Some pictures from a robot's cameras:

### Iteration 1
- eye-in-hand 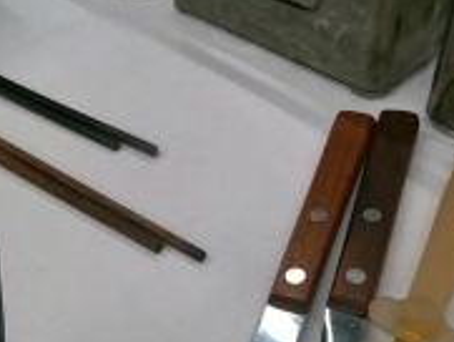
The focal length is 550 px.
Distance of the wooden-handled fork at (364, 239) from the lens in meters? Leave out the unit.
0.178
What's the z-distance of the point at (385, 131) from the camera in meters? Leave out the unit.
0.214
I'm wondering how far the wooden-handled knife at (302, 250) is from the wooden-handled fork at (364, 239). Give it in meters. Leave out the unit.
0.020

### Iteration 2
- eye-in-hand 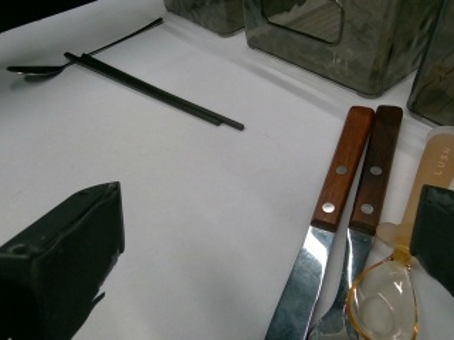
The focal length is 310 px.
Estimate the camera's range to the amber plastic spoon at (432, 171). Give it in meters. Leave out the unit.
0.153

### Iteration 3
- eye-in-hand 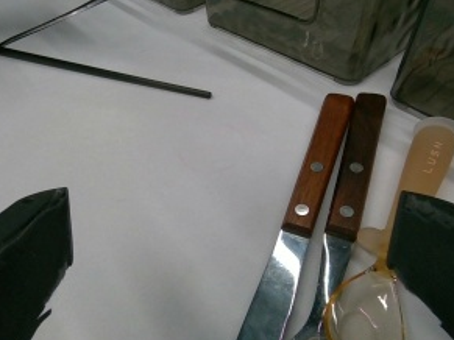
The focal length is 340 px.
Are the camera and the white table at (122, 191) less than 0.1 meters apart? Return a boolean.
False

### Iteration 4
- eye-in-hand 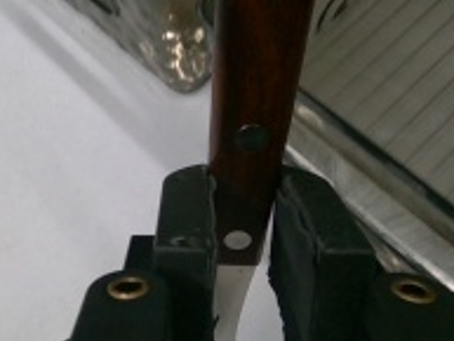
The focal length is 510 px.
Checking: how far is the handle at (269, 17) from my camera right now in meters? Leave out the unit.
0.071
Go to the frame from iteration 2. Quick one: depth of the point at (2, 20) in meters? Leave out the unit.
0.475
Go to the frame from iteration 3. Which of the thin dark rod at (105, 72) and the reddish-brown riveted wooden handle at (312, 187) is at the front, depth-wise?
reddish-brown riveted wooden handle
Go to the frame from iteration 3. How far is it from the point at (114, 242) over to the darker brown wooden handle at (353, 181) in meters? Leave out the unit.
0.115
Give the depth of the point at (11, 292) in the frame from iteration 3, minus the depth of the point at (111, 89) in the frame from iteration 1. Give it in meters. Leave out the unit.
-0.216
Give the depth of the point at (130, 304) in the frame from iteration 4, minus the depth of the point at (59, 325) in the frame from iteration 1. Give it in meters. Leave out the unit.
-0.109
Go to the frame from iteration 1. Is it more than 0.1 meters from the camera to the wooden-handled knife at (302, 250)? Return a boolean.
True
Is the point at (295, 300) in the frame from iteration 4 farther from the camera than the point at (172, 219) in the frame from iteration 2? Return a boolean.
False
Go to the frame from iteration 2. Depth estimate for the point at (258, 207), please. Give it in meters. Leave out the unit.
0.172
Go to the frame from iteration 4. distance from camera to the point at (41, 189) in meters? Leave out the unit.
0.226
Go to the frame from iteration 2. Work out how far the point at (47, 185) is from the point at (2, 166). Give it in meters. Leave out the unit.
0.056
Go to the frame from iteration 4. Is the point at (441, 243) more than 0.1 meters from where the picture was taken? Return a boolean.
True
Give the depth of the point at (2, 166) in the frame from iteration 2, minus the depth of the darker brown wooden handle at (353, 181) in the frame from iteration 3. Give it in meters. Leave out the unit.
0.080
